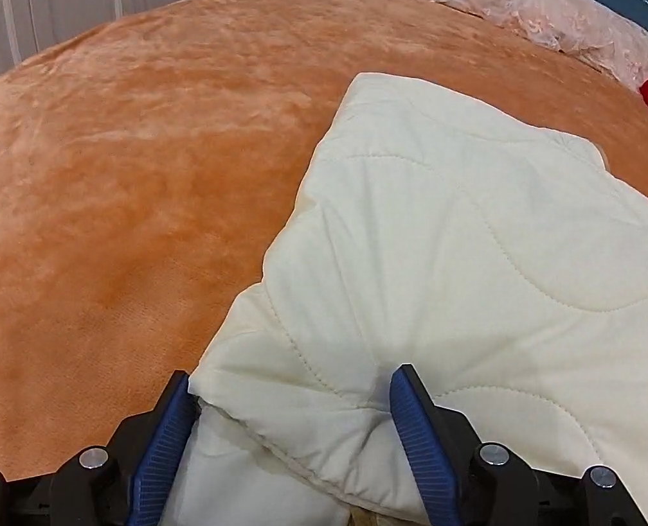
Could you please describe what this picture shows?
A gripper with two black and blue fingers is at a quilted cream-white fabric item lying on a fuzzy orange cover, with some pale pink ruffled fabric in the background.
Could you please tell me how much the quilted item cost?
The photo can't show its price.
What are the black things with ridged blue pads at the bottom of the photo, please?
The gripper's fingers.
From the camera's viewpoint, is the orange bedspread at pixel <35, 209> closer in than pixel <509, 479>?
Nope.
